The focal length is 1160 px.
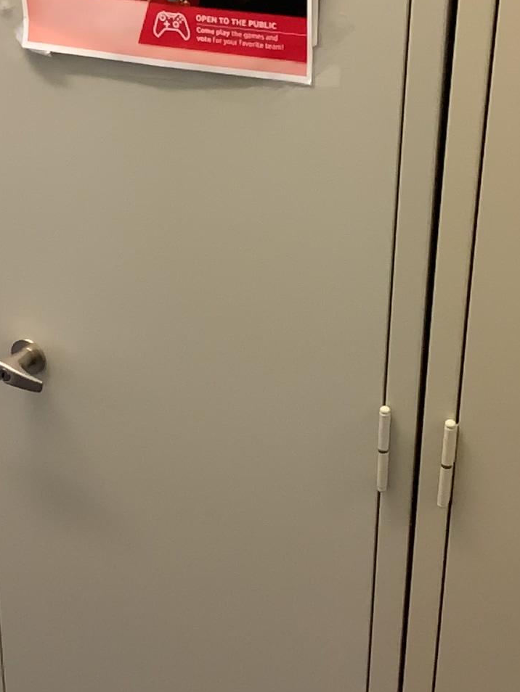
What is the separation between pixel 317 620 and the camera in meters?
1.26

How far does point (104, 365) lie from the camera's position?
1.23 metres

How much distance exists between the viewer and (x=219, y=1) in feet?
3.25

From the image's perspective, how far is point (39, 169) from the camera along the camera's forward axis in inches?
45.6

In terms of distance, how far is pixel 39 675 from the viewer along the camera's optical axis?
148 centimetres

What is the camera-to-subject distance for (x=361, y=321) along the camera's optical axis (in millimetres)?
1078

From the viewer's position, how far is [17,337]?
126 centimetres

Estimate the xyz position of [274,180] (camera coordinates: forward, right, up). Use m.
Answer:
(1.05, 0.01, 0.15)

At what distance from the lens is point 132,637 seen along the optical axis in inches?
54.5

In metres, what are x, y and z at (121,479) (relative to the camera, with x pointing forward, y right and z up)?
(1.29, -0.15, -0.14)

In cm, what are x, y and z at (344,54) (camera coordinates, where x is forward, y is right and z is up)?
(97, 7, 25)

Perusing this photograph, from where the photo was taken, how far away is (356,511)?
3.86ft
